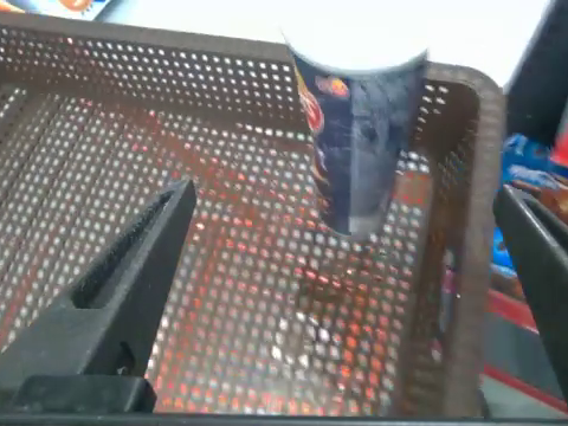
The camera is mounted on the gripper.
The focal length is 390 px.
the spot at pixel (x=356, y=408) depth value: 288 mm
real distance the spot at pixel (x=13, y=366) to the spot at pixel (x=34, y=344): 5 mm
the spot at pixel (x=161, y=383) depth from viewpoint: 320 mm
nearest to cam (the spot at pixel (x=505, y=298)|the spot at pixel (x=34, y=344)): the spot at pixel (x=34, y=344)
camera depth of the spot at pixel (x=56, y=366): 70 mm
